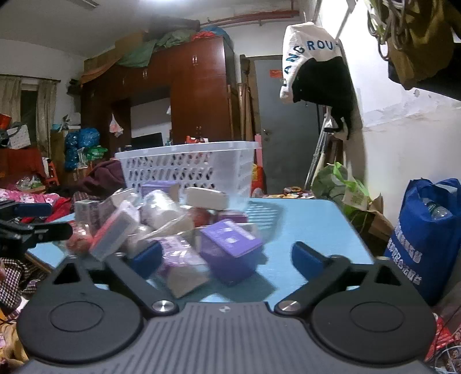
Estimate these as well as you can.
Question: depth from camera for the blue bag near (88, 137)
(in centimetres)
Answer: Approximately 269.7 centimetres

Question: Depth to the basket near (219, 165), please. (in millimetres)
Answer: Approximately 335 millimetres

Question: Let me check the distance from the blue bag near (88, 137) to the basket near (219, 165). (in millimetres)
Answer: Approximately 3268 millimetres

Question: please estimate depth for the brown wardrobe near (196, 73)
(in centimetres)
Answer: Approximately 238.3 centimetres

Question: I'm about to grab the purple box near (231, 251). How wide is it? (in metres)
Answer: Approximately 0.049 metres

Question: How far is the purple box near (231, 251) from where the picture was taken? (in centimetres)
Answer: Approximately 17.3 centimetres

